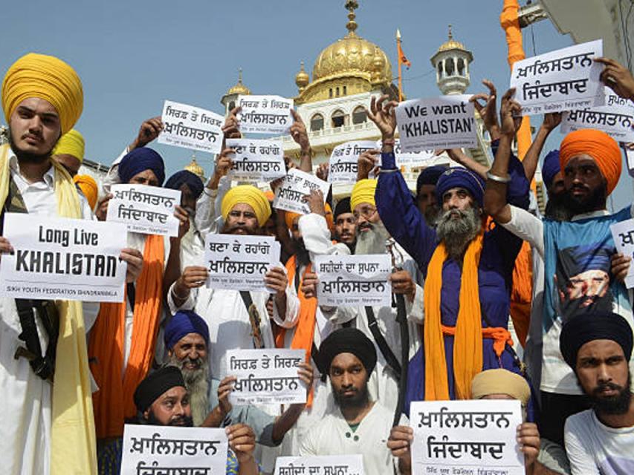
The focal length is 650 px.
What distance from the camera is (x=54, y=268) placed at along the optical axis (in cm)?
282

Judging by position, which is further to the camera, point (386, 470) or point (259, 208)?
point (259, 208)

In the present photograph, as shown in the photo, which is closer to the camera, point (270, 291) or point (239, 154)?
point (270, 291)

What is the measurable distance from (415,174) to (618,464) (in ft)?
90.9

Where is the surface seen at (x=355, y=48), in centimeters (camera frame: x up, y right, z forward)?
(1542, 315, 5267)

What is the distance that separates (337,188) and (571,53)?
101 feet

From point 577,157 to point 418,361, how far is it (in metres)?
1.53

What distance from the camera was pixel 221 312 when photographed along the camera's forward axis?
4.59m

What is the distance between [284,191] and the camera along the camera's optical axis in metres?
5.37

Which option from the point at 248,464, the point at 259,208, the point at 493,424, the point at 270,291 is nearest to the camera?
the point at 493,424

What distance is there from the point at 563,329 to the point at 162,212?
2.56 meters

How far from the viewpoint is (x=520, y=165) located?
378 cm

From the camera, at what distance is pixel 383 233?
4911 millimetres

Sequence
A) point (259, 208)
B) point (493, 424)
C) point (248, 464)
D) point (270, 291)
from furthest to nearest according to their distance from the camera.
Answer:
point (259, 208) > point (270, 291) > point (248, 464) > point (493, 424)

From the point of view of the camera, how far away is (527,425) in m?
2.90

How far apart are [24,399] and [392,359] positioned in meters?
2.27

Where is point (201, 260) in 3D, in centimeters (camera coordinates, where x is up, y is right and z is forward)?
(-18, -91, 513)

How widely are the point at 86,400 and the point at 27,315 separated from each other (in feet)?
1.58

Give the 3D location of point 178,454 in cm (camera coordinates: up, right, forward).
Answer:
(-108, -69, 322)

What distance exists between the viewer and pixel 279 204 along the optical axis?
17.4 feet

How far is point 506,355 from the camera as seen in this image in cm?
353

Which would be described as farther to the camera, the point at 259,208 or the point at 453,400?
the point at 259,208

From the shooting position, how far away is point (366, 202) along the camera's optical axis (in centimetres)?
498
